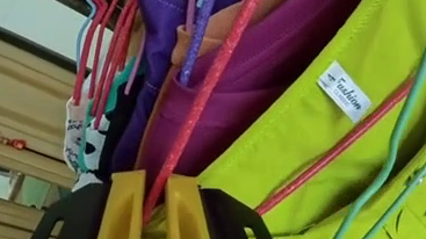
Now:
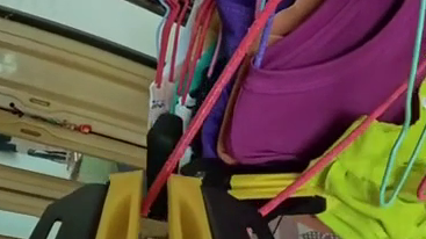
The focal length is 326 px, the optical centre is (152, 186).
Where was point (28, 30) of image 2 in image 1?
out of view
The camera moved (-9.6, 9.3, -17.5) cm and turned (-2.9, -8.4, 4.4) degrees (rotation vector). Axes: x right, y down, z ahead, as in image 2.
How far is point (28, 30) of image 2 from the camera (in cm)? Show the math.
In image 1: out of view, so can't triangulate
Depth by eye ≈ 178.8 cm
